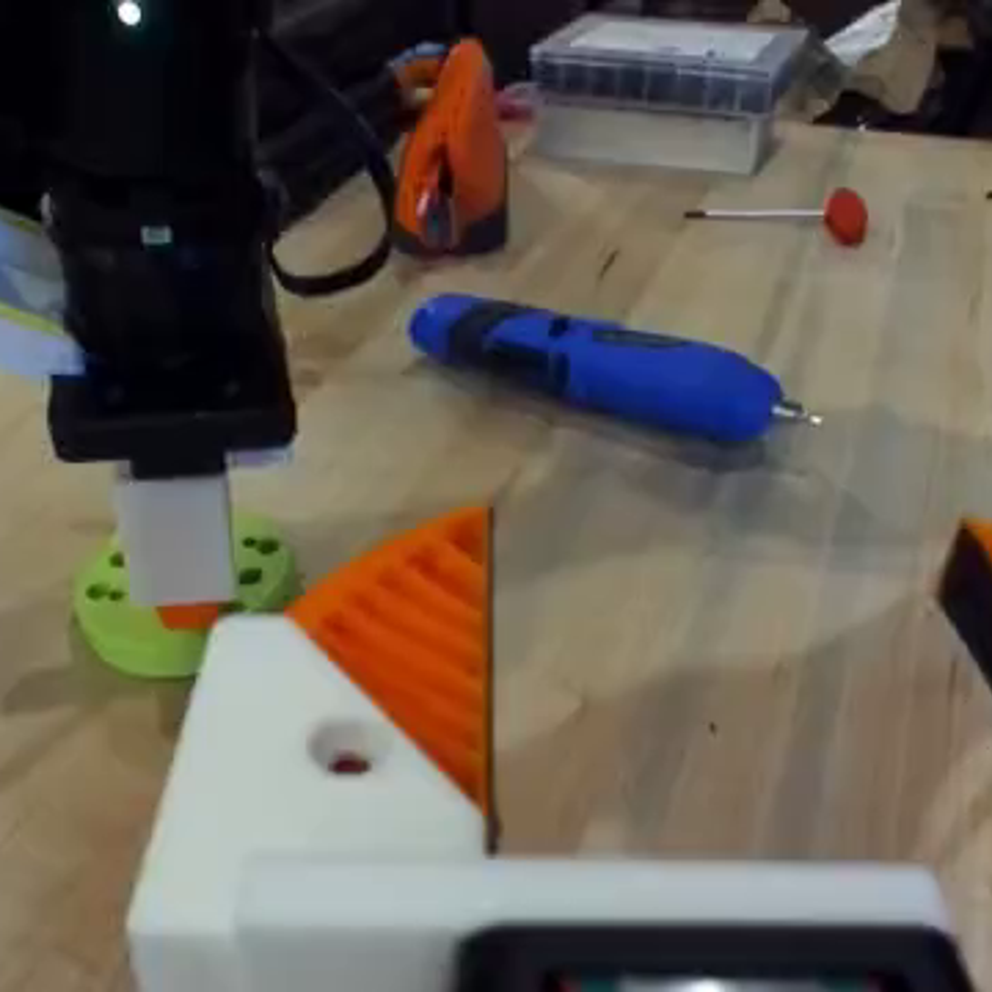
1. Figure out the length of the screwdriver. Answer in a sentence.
The longest visible dimension of the screwdriver is 8.1 inches.
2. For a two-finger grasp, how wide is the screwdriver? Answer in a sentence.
The screwdriver is approximately 1.8 inches in width.
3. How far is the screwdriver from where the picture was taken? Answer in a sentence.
From the lens, the screwdriver is about 19.8 inches away.
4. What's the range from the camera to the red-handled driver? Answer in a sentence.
As far as I can tell, the red-handled driver is 28.8 inches from the camera.
